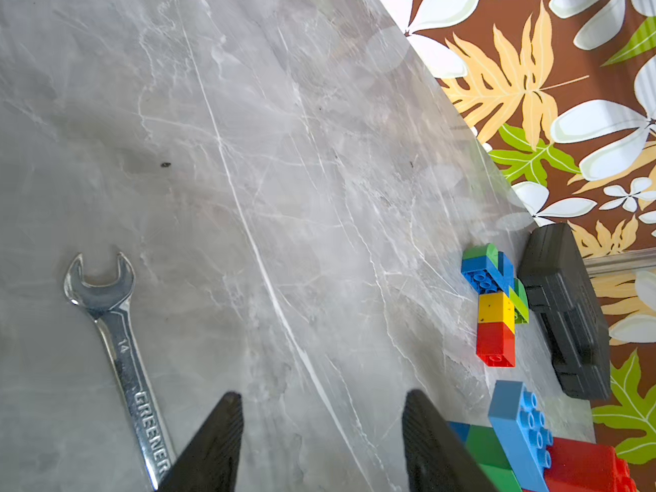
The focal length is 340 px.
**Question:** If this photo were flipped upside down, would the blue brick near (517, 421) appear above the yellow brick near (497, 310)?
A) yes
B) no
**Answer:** A

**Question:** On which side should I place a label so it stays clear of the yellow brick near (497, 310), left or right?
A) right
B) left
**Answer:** B

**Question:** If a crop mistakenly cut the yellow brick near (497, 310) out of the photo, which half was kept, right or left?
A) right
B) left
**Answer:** B

